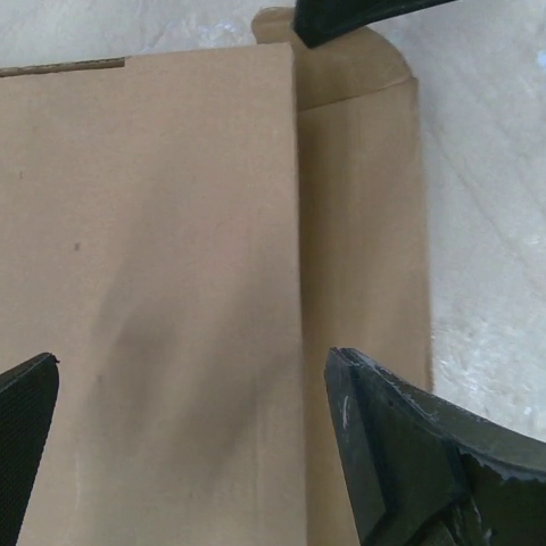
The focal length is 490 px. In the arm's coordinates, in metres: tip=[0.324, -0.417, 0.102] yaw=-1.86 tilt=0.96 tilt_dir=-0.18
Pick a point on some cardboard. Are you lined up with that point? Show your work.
Cardboard: at (65, 205)
Where the gripper would land if lowered straight down: (209, 354)
Offset right in the image: about -0.052 m
Offset up in the image: about 0.052 m
Image right, in the arm's axes = (cos(yaw), sin(yaw)) = (cos(-1.86), sin(-1.86)) = (-0.285, -0.958)
Image up, in the arm's axes = (-sin(yaw), cos(yaw)) = (0.958, -0.285)
Move = offset right * image right + offset up * image up = -0.052 * (-0.285, -0.958) + 0.052 * (0.958, -0.285) = (0.065, 0.035) m
Target = tip + move = (0.324, -0.417) + (0.065, 0.035) = (0.389, -0.382) m
Length of the move = sqrt(0.065^2 + 0.035^2) = 0.074 m
Lined up (within 0.02 m)? 0.074 >= 0.02, so no
